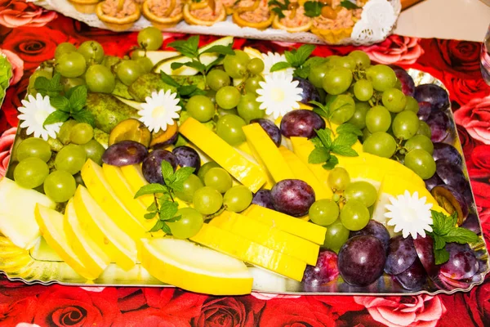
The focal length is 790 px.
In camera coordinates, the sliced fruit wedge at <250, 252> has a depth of 0.603 m.
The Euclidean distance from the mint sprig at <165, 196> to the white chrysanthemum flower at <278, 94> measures 0.151 m.
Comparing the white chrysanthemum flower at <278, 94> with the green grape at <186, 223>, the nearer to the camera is the green grape.
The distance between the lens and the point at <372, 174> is 0.649 m.
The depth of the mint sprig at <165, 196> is 0.616 m.
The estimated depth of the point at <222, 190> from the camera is 0.642 m.
